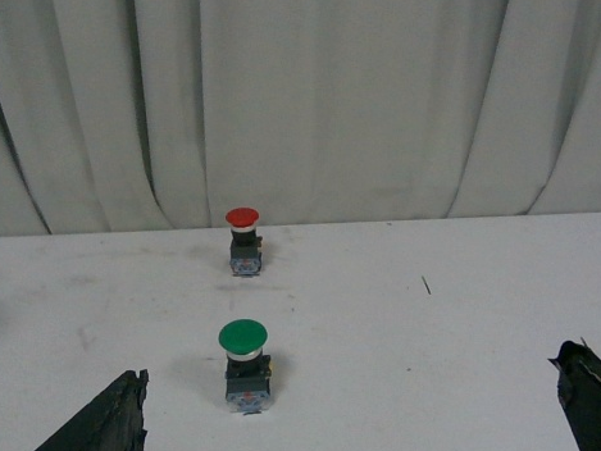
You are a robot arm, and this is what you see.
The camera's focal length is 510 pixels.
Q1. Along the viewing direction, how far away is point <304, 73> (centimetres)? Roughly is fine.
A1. 59

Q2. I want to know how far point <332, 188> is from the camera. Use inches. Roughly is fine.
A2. 27

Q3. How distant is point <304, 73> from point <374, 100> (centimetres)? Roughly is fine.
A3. 9

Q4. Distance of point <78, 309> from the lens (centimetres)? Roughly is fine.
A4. 55

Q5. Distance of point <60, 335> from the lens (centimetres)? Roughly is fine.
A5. 51

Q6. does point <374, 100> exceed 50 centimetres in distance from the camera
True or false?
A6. True

